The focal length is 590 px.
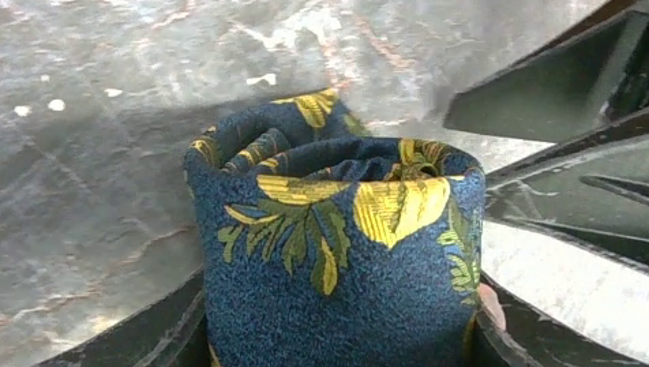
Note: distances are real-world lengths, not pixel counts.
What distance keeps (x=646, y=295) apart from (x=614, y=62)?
0.865 feet

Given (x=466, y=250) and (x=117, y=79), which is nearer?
(x=466, y=250)

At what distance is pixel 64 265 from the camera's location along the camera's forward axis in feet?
0.465

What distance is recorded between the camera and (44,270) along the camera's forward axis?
0.139 m

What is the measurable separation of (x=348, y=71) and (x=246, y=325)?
125 mm

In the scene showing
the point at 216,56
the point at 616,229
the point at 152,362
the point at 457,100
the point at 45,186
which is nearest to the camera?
the point at 152,362

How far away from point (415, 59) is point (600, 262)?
0.207 m

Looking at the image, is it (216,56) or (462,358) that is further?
(216,56)

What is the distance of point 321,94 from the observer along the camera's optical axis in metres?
0.181

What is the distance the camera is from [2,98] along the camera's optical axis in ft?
0.425

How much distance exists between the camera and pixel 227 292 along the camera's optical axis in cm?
8.8

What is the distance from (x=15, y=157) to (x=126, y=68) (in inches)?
1.30

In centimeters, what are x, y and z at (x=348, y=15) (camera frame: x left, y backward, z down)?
(-0.8, -19.3, -5.5)

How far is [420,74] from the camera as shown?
22.0cm

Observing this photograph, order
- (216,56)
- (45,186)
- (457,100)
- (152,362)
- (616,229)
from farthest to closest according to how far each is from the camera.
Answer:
1. (457,100)
2. (616,229)
3. (216,56)
4. (45,186)
5. (152,362)

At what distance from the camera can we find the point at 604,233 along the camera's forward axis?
0.186 meters

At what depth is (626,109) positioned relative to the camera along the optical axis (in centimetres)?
21.8

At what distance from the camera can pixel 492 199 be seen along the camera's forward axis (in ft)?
0.593

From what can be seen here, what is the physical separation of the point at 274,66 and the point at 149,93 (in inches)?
1.59

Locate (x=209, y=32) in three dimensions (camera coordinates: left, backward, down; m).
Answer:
(0.031, -0.161, -0.041)

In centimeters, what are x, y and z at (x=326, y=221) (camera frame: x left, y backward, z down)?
(0.0, -8.0, 0.5)
